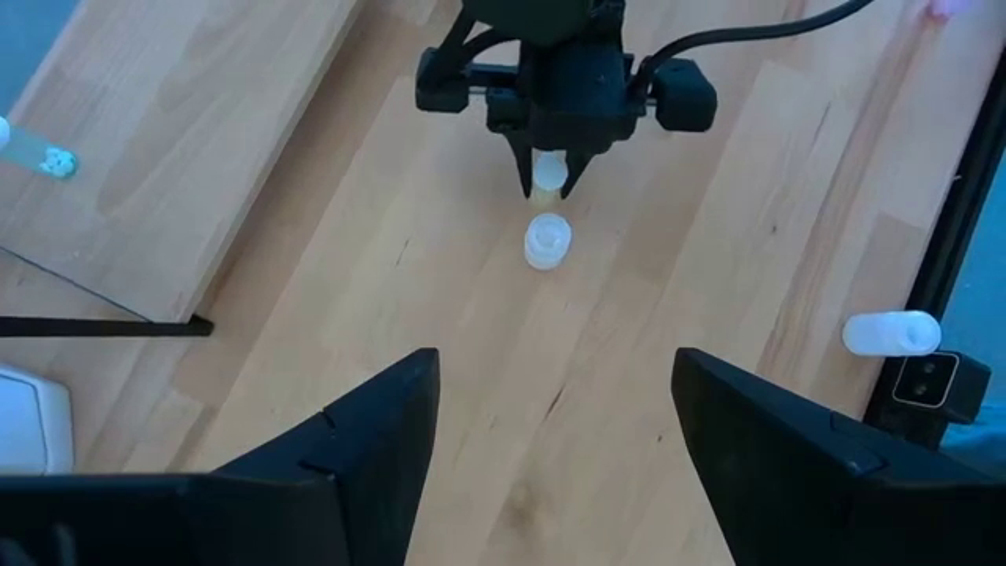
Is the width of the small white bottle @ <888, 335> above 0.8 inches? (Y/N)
Y
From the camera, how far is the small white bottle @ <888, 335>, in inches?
14.5 inches.
